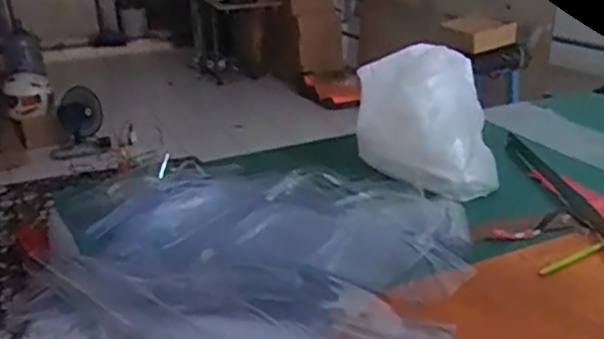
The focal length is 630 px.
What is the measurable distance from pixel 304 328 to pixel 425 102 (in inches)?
19.94

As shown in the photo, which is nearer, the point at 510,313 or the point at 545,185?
the point at 510,313

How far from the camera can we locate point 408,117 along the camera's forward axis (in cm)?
100.1

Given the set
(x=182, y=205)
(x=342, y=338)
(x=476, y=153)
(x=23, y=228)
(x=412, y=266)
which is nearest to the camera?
(x=342, y=338)

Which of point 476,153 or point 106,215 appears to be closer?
point 106,215

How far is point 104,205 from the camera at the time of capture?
3.106 feet

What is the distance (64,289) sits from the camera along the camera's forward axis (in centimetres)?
62.3

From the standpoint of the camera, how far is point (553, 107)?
1391 millimetres

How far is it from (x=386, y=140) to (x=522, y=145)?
293 mm

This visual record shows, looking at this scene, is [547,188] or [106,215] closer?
[106,215]

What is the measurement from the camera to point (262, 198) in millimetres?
874

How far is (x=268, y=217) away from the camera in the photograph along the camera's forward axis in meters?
0.857

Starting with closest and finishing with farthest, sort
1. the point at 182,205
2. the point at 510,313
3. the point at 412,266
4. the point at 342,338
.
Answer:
1. the point at 342,338
2. the point at 510,313
3. the point at 412,266
4. the point at 182,205

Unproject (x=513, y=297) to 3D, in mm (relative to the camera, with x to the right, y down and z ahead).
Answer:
(240, 145, 716)

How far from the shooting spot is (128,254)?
2.592ft

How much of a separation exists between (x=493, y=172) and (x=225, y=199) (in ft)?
1.416

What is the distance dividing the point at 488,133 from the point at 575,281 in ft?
1.593

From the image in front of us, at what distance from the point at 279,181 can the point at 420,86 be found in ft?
0.955

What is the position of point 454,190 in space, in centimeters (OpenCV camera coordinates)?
(23.6, 3.3, 97.4)

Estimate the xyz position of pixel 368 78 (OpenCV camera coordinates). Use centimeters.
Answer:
(11.1, -15.1, 105.1)

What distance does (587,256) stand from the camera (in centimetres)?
80.8

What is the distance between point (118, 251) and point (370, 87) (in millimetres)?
484

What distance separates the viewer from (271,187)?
2.970 ft
